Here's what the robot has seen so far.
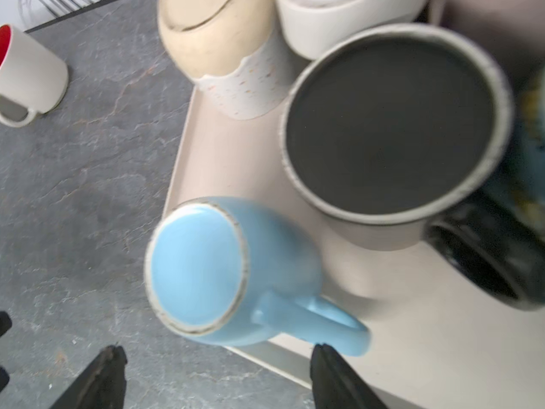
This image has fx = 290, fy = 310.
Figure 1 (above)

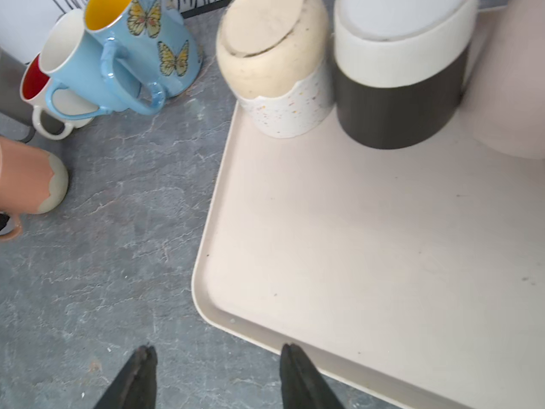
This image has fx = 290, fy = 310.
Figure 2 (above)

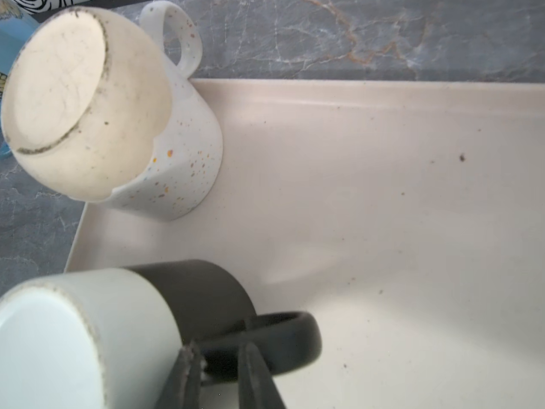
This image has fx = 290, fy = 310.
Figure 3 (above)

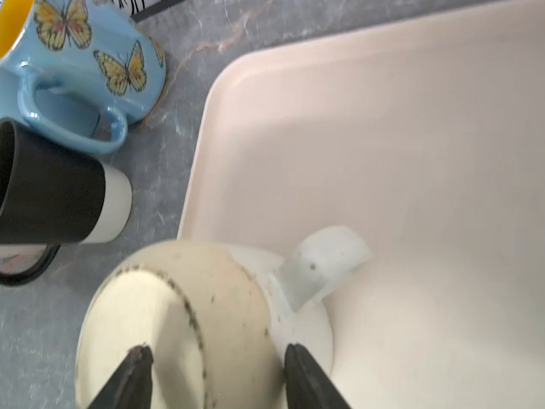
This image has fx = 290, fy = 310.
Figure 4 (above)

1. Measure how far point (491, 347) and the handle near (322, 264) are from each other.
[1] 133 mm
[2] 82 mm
2
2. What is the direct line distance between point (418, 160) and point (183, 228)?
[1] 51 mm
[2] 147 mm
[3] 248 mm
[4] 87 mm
2
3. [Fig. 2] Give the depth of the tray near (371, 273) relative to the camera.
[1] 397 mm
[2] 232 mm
2
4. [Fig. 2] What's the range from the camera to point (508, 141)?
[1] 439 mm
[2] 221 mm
2
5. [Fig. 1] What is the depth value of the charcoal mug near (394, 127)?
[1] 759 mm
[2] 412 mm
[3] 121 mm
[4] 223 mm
3
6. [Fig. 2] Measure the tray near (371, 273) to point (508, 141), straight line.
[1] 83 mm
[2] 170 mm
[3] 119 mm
3
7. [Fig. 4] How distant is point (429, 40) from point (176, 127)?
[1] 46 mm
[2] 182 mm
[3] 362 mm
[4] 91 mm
2
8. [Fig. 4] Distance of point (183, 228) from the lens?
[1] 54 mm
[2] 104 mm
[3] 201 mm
3
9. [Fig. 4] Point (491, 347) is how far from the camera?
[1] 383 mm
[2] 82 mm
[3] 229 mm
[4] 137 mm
4
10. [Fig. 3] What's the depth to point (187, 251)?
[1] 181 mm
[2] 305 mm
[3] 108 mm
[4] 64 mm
1
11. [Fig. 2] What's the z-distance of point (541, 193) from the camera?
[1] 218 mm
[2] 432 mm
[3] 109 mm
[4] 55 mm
1
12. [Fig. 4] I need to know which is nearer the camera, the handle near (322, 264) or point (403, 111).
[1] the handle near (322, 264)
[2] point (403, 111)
1
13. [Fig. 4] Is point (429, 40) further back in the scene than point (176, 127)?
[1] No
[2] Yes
1
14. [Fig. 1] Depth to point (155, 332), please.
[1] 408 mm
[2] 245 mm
2
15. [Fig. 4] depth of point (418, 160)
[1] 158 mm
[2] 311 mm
1
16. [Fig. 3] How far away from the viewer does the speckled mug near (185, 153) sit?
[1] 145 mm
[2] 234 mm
1
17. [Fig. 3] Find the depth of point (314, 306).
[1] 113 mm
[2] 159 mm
2
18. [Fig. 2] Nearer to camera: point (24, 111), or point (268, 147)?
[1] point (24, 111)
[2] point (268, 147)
2
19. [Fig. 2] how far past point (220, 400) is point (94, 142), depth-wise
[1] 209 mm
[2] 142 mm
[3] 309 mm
2
